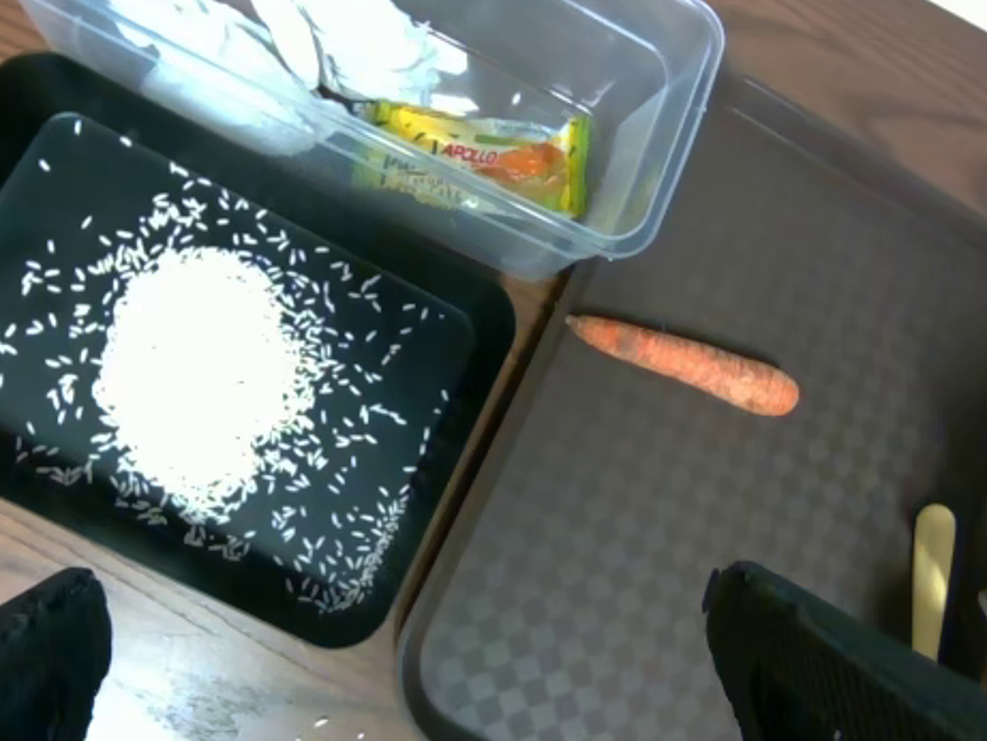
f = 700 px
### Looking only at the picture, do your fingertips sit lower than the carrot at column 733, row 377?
Yes.

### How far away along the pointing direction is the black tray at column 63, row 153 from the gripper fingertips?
Close to 29 cm.

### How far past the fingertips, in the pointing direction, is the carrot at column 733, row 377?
27 cm or so.

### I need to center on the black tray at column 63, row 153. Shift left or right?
left

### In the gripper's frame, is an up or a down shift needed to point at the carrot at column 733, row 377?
It's down in the gripper's frame.

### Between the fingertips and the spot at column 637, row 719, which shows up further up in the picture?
The fingertips are further up in the picture.

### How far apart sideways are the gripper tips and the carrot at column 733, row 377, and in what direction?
Roughly 18 cm right.

